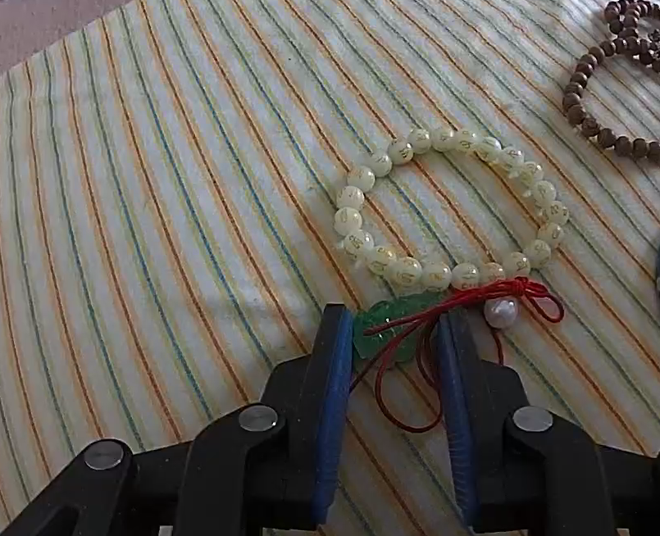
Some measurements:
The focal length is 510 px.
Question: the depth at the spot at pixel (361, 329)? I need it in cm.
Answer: 12.4

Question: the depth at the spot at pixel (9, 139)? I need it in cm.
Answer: 16.0

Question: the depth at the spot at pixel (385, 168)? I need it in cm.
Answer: 14.6

